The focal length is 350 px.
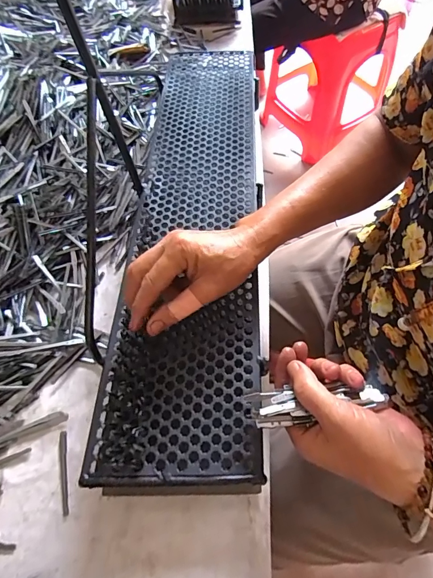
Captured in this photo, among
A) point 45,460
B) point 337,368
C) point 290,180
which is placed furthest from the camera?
point 290,180

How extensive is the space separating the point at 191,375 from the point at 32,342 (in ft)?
0.645

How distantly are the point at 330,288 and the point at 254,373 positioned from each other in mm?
188

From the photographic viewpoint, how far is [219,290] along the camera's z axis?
1.058ft

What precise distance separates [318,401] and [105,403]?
0.183 m

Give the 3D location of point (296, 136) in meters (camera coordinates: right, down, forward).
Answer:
(0.327, -0.622, 1.329)

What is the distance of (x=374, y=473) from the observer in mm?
258

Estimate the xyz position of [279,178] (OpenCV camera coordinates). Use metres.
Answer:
(0.243, -0.423, 1.282)

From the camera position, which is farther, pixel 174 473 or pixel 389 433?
pixel 174 473

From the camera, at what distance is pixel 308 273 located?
0.476 meters

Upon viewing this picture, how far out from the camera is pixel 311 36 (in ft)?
2.925

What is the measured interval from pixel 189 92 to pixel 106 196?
20.7cm

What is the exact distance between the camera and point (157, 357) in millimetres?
357

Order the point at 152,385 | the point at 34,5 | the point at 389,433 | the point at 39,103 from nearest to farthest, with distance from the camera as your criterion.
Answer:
1. the point at 389,433
2. the point at 152,385
3. the point at 39,103
4. the point at 34,5

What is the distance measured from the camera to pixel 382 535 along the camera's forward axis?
1.263ft

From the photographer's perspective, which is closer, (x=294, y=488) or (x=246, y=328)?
(x=246, y=328)

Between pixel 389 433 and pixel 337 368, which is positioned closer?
pixel 389 433

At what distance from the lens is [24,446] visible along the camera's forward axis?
402mm

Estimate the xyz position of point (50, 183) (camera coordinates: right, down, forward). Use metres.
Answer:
(-0.226, -0.149, 0.493)

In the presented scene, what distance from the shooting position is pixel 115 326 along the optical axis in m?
0.369

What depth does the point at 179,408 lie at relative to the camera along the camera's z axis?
1.096 feet

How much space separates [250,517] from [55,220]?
1.286 feet

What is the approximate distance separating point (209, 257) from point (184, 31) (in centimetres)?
66.0
